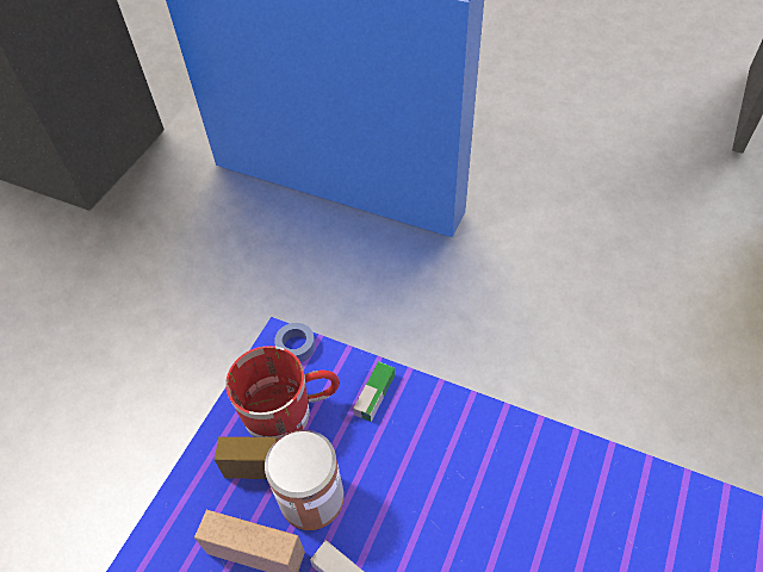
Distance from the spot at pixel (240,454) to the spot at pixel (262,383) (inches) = 4.6
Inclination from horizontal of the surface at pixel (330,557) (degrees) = 0
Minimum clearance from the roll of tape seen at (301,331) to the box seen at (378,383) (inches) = 3.5
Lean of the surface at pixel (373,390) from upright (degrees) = 89
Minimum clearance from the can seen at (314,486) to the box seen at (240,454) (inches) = 0.3
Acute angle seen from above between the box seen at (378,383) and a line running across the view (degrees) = 65
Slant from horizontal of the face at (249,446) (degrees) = 0
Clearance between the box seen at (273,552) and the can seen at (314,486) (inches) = 0.8
